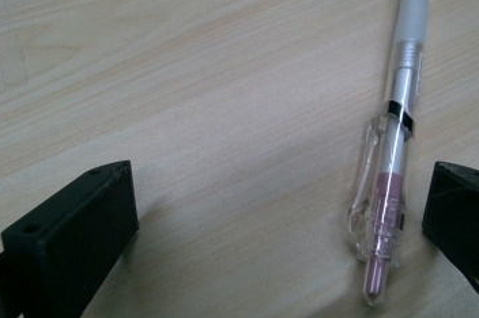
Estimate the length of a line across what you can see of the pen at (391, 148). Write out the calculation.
Physical span ≈ 1.5 cm
Endpoints: (363, 145), (407, 150)
Apparent span = √((407 - 363)² + (150 - 145)²) = 44 px
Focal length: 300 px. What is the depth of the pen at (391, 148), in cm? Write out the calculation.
Depth = focal length · physical span / apparent span = 300 · 1.5 / 44 = 10.2 cm
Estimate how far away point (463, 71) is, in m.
0.124
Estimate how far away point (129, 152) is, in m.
0.112
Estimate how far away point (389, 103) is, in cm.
11.3
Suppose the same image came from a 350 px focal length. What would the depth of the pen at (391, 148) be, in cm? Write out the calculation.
Depth = focal length · physical span / apparent span = 350 · 1.5 / 44 = 11.9 cm
